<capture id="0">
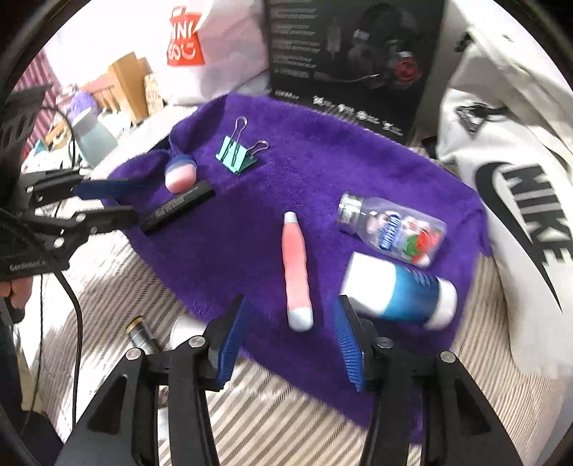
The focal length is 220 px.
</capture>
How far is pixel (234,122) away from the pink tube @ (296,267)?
Straight line: 20.9 cm.
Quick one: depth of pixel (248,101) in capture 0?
About 23.0 cm from the camera.
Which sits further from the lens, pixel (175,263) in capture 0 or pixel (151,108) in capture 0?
Pixel (151,108) in capture 0 lies farther out.
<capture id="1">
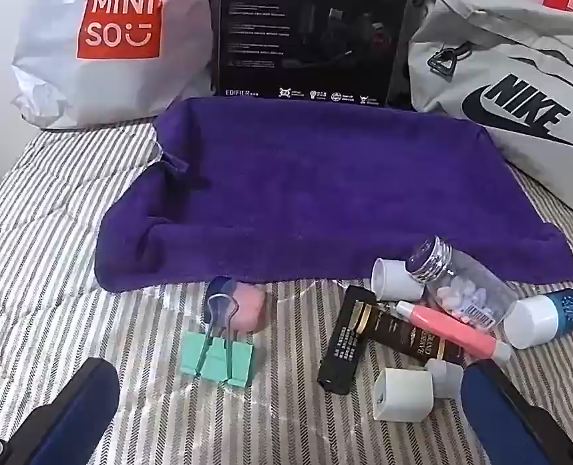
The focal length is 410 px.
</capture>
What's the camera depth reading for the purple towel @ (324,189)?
Roughly 36.6 cm.
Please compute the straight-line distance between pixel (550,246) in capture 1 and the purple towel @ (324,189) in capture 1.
I'd say 20.4 cm.
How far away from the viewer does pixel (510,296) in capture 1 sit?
I'd say 25.2 cm.
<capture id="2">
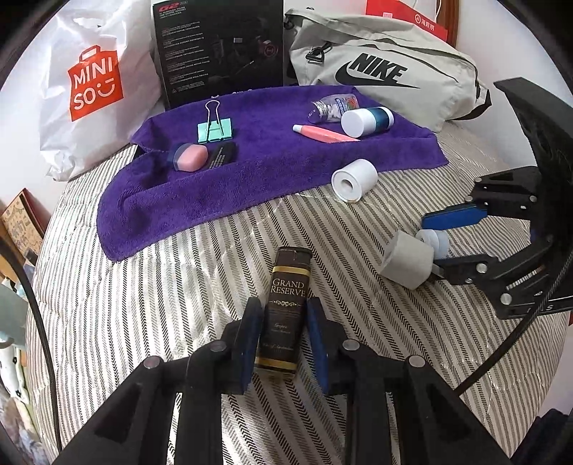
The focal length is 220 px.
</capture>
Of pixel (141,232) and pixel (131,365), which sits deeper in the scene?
That's pixel (141,232).
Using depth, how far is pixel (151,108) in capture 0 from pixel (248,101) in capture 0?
I get 64.5 cm.
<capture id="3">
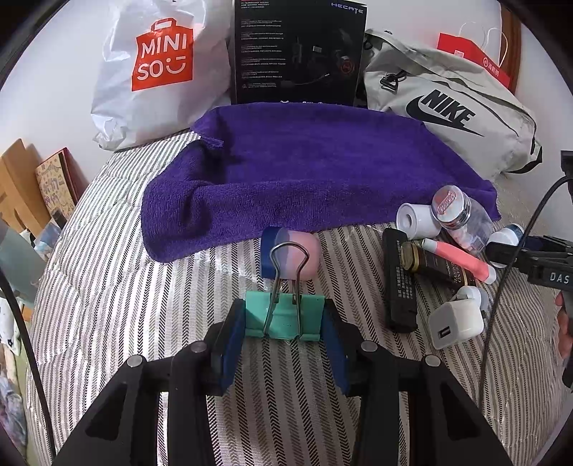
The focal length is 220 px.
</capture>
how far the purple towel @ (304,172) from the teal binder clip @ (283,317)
Straight line: 14.5 cm.
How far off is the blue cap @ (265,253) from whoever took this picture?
Depth: 12.5 cm.
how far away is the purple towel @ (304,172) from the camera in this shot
20.4 cm.
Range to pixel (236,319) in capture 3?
The camera is 9.5 cm from pixel (236,319) in capture 3.
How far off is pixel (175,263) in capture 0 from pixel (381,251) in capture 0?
About 15.9 cm.
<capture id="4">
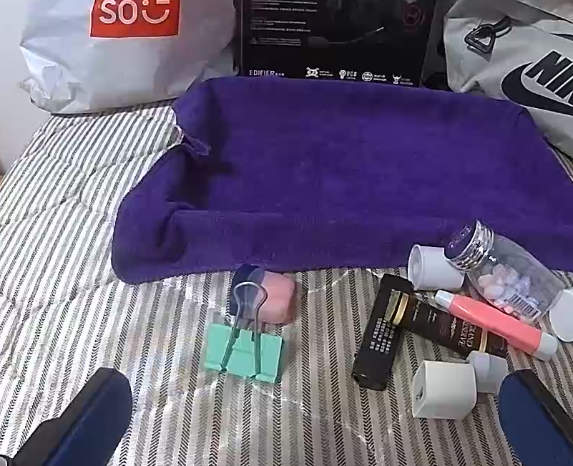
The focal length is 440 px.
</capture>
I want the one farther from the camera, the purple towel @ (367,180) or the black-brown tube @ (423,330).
the purple towel
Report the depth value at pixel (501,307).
25.6 cm.
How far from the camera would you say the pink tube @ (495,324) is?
24.9 cm from the camera.
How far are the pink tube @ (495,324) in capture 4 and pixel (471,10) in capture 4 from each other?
It's about 35.9 cm.
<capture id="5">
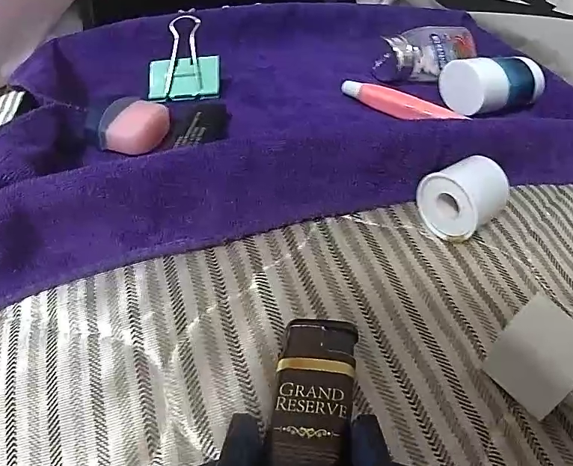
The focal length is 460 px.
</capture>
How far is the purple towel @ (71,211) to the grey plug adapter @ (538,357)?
About 16.1 cm, straight-line.
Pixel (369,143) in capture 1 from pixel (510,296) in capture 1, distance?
Estimated: 23.5 cm.
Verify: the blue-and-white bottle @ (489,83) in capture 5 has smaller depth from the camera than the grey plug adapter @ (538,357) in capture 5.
nope
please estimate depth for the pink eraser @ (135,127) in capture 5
21.1 cm.
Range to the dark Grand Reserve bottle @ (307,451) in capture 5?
Approximately 10.8 cm.
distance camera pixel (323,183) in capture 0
Looks like 19.8 cm.
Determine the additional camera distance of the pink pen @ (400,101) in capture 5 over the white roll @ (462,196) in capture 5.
Something like 7.7 cm.
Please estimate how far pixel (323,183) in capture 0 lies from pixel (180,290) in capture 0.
15.0 cm or so.
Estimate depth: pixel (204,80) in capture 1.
46.2 cm, roughly.
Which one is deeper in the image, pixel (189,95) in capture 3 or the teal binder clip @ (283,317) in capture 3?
It would be pixel (189,95) in capture 3.
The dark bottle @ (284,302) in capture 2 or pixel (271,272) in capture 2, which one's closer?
Closer: the dark bottle @ (284,302) in capture 2
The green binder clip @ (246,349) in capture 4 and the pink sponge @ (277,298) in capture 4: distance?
About 3.6 cm, straight-line.
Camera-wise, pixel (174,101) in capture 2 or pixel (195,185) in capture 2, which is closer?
Pixel (195,185) in capture 2 sits closer.
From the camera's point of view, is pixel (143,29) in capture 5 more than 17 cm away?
yep
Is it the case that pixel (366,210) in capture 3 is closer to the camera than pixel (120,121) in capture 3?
yep
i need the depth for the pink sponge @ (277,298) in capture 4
Around 25.5 cm.
